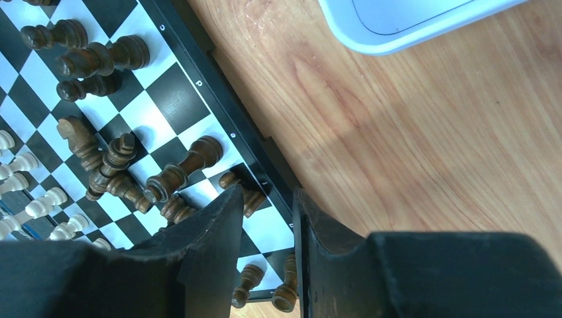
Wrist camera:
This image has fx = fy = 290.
The z-distance from the camera to the point at x=211, y=44 is six inches.
The depth of the point at x=112, y=162 minus the depth of the point at x=325, y=304 comes out to five inches.
Of the two, the point at x=321, y=228 and the point at x=210, y=48, the one nearest the camera is the point at x=321, y=228.
The point at x=348, y=136 and the point at x=325, y=304 are four inches apart.
